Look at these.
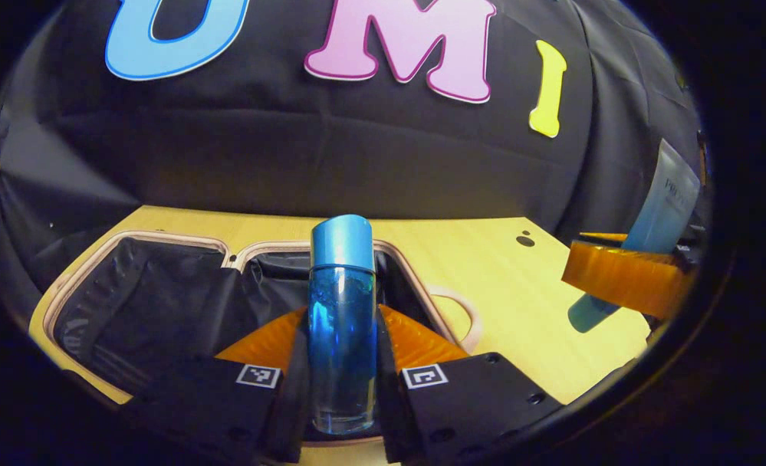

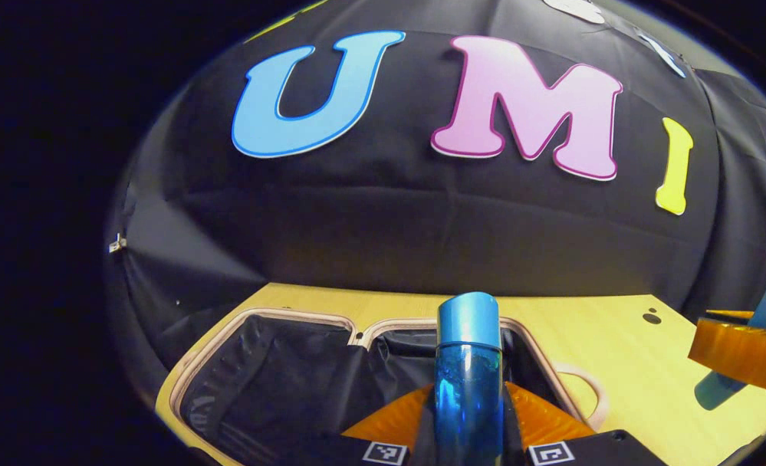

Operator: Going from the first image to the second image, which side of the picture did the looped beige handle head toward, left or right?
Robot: right
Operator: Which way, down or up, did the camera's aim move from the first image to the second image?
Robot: up
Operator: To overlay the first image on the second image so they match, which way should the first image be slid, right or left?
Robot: right
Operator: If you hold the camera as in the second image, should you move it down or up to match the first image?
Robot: down
